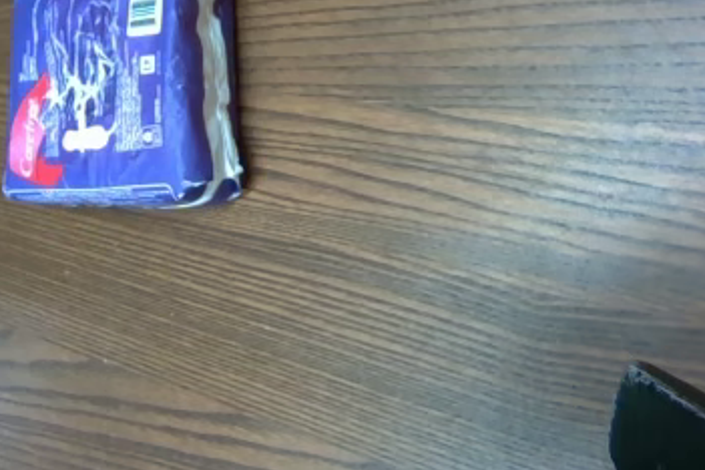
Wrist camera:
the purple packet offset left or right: left 8 centimetres
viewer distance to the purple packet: 31 centimetres
